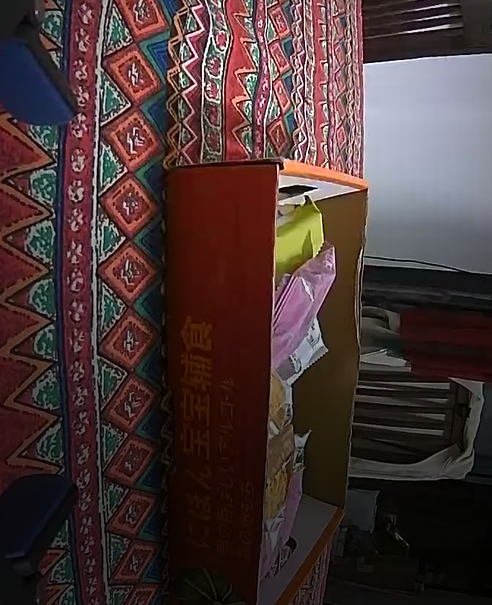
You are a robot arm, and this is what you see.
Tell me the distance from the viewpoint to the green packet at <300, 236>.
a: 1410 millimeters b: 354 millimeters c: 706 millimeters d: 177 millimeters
b
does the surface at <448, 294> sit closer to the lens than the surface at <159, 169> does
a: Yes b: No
b
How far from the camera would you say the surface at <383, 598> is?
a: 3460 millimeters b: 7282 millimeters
a
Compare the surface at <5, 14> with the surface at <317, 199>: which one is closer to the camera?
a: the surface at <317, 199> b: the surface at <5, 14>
b
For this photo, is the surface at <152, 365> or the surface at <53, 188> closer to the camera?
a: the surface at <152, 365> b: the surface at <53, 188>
b
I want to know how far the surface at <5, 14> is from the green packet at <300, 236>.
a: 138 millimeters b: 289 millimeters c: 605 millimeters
b
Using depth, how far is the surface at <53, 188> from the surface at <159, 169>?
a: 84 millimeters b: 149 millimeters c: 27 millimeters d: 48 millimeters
a
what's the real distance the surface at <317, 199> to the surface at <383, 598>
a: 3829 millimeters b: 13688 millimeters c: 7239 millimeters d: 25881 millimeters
a
